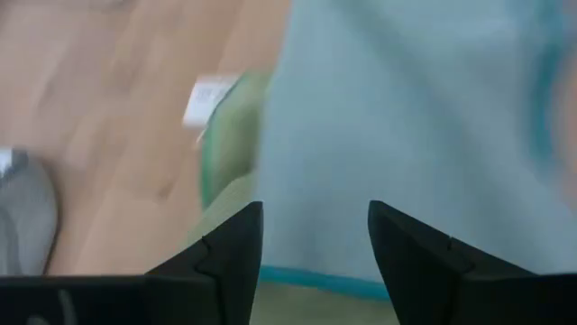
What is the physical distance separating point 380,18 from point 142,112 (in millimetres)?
177

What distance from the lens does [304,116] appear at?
178 millimetres

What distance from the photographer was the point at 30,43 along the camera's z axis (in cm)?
24.6

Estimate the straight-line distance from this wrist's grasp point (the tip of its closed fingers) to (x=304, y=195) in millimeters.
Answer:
54

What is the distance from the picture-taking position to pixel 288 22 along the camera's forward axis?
20.9cm

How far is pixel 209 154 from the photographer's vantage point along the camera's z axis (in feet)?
0.581

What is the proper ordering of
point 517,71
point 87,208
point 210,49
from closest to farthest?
point 517,71
point 87,208
point 210,49

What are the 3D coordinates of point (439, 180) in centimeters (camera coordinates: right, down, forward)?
(8.0, 0.8, 15.7)

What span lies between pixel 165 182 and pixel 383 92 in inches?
5.87

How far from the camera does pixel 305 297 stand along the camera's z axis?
0.494 feet

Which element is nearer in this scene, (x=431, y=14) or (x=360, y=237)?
(x=360, y=237)

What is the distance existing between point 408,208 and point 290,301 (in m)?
0.079

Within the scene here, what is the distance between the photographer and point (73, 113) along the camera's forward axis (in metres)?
0.218

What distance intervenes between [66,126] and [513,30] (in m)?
0.312

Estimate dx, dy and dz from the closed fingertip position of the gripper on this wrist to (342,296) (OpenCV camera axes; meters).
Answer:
(0.016, 0.048, 0.039)

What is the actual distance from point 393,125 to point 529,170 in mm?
74

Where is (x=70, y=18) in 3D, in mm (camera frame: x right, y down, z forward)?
(-189, -126, 248)

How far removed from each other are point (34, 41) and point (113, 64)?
0.283ft

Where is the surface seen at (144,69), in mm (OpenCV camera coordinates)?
(-111, -72, 219)

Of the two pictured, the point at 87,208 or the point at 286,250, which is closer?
the point at 286,250

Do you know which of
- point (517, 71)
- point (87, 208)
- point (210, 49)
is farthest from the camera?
point (210, 49)

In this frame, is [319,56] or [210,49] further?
[210,49]

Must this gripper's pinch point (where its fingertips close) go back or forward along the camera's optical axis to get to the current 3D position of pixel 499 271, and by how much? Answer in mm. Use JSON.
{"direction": "back", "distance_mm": 52}

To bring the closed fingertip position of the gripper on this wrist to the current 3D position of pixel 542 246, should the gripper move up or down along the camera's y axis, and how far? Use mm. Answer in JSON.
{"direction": "down", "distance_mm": 20}

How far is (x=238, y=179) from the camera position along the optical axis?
170mm

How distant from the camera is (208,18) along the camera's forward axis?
224 mm

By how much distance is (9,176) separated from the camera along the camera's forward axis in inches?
7.13
